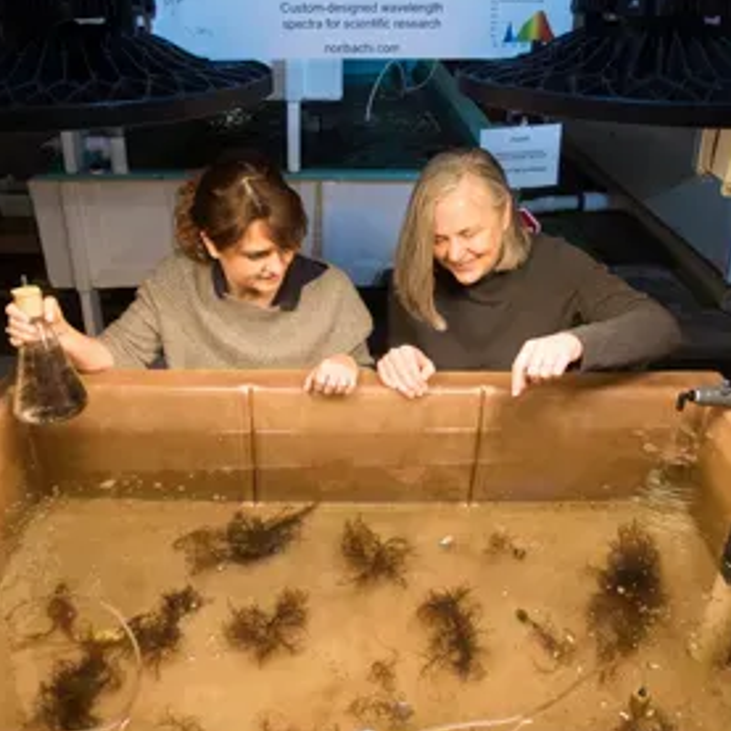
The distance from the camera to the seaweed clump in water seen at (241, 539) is 1449 mm.
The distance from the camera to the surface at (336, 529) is 1481 mm.
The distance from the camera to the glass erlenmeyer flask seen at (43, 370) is 1400 mm.
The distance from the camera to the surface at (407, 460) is 1518 mm.
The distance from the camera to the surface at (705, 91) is 941 mm.
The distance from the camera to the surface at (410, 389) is 1467 mm.
